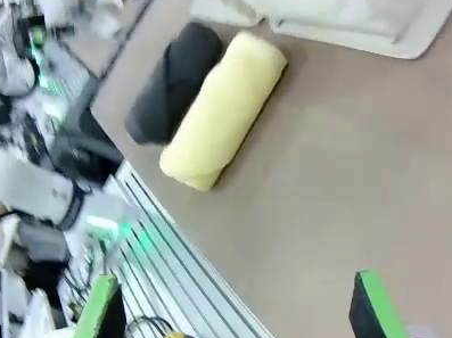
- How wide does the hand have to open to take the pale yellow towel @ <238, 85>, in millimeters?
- The true width of the pale yellow towel @ <238, 85> is 78 mm.
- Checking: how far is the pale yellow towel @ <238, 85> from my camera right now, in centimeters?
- Looking through the camera, the pale yellow towel @ <238, 85> is about 50.7 cm away.
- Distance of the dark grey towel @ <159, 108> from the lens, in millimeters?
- From where the picture was taken, the dark grey towel @ <159, 108> is about 650 mm away.
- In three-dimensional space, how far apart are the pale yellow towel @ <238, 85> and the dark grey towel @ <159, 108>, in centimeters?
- In the real scene, the pale yellow towel @ <238, 85> and the dark grey towel @ <159, 108> are separated by 19.3 cm, point to point.
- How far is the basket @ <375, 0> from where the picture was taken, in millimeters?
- The camera is separated from the basket @ <375, 0> by 341 mm.
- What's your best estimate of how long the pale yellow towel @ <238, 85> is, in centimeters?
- The real-world length of the pale yellow towel @ <238, 85> comes to approximately 20.9 cm.
